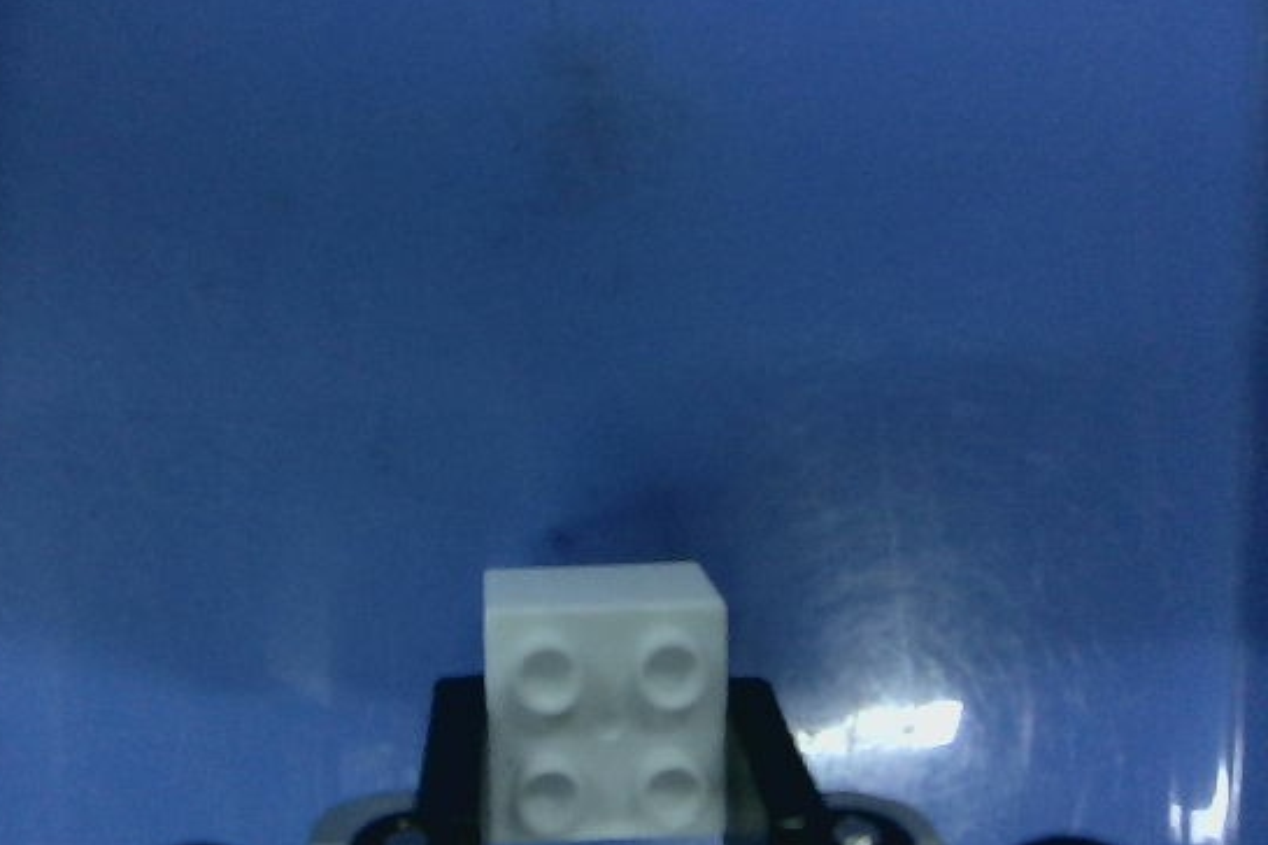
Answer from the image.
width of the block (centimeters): 3.1
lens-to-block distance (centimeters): 13.9
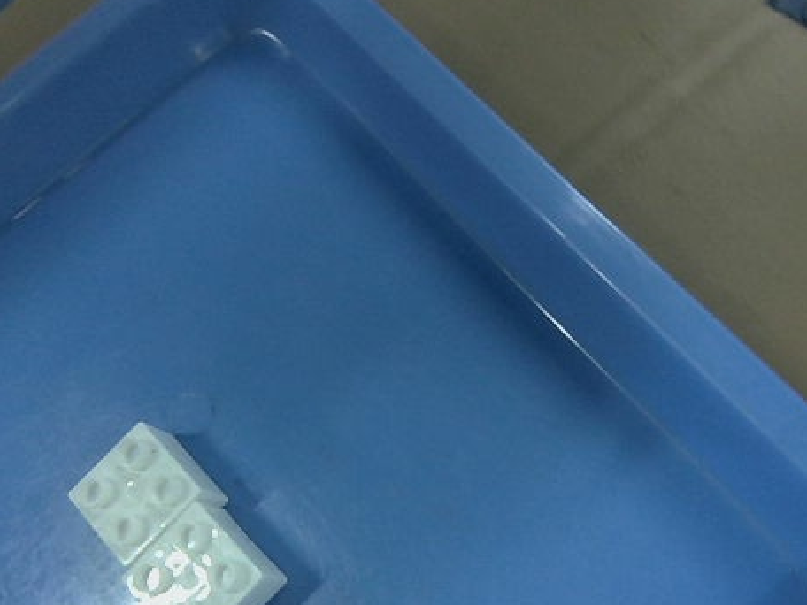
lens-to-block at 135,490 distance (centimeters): 24.5
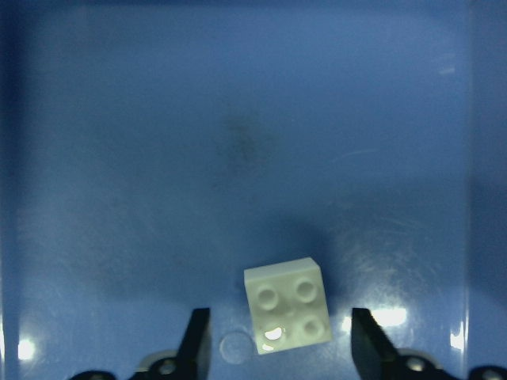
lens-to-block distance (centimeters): 15.5
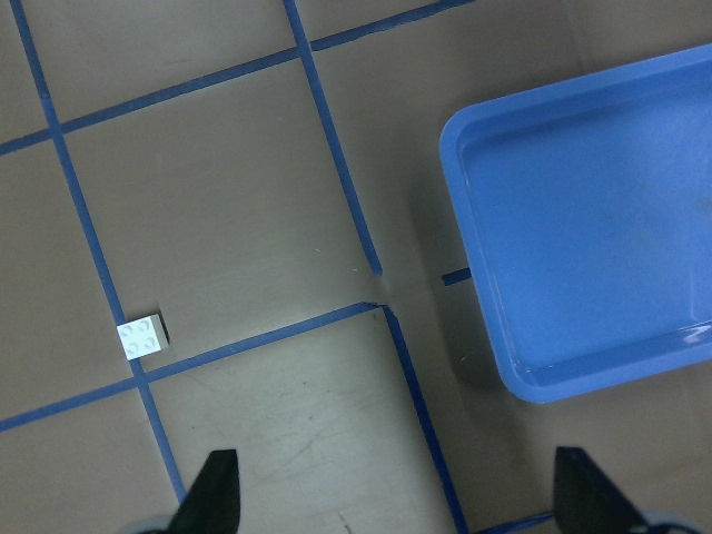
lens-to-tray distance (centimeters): 47.0
